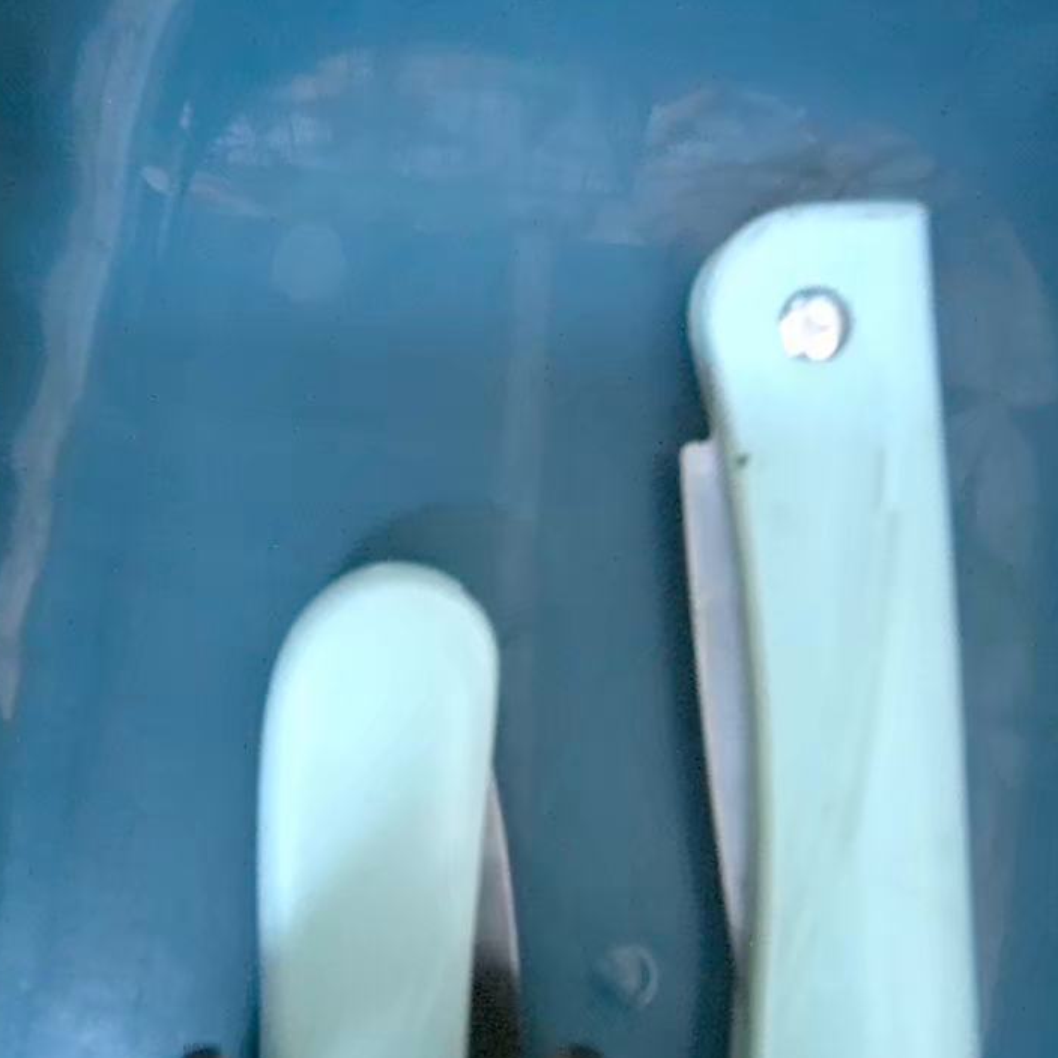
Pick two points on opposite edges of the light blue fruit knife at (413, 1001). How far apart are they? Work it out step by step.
Actual size ~ 2.4 cm
Edges: (262, 1007), (516, 998)
Apparent size = sqrt((516 - 262)**2 + (1007 - 998)**2) = 254 px
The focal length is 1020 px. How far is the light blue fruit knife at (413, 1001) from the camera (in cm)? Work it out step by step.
Distance = focal length * actual size / apparent size = 1020 * 2.4 / 254 = 9.6 cm
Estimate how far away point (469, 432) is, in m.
0.104
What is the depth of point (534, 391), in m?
0.104
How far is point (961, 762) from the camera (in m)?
0.096
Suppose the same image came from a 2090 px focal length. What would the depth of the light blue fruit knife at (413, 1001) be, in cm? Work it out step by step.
Distance = focal length * actual size / apparent size = 2090 * 2.4 / 254 = 19.7 cm
